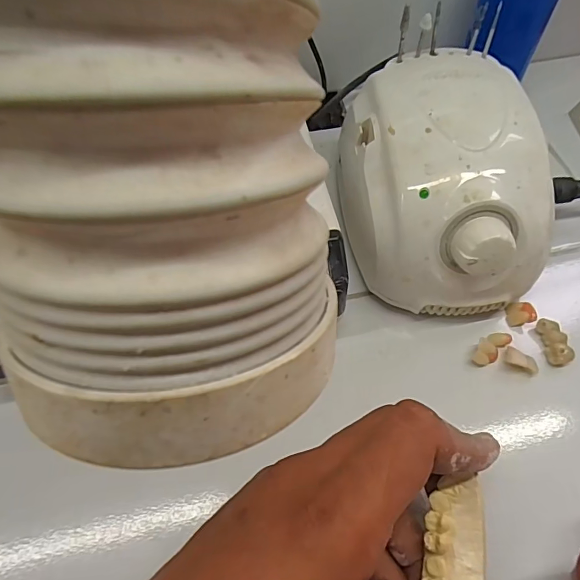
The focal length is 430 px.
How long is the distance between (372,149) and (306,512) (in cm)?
18.4

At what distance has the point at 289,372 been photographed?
7.1 cm

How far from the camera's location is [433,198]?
0.216m

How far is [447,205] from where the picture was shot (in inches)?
8.41

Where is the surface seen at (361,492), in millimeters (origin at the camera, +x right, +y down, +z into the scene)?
(23, 66, 140)

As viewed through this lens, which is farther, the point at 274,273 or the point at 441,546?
the point at 441,546

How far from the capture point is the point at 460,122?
0.222 m

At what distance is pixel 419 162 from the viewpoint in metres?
0.219

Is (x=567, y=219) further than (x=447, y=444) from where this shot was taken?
Yes

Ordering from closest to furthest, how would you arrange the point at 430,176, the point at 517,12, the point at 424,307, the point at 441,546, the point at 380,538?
1. the point at 380,538
2. the point at 441,546
3. the point at 430,176
4. the point at 424,307
5. the point at 517,12

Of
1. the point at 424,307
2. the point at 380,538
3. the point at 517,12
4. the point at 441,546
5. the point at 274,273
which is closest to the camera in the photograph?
the point at 274,273

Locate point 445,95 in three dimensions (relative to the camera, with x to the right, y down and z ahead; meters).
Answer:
(0.083, -0.104, 0.231)

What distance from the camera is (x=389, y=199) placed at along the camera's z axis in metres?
0.228

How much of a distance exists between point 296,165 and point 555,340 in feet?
0.767

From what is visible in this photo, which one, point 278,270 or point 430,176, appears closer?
point 278,270

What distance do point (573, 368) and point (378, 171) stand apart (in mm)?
152

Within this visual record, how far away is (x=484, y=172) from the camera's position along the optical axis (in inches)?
8.50

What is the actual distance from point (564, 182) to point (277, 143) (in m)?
0.272

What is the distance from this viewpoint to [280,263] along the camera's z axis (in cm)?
6.5

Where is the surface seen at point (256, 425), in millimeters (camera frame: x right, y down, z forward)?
(-5, 22, 70)

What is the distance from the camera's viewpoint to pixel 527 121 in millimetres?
224

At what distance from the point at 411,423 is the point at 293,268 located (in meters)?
0.107

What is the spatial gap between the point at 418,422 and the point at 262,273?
113 millimetres
